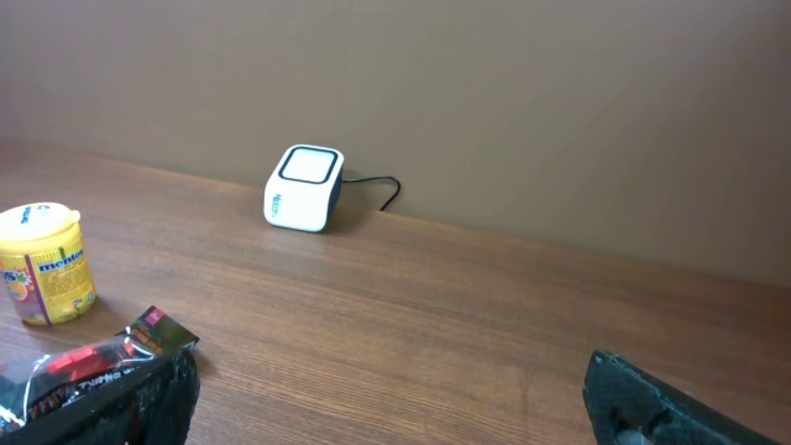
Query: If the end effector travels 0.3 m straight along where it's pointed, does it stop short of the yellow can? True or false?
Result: false
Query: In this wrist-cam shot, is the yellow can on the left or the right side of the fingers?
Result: left
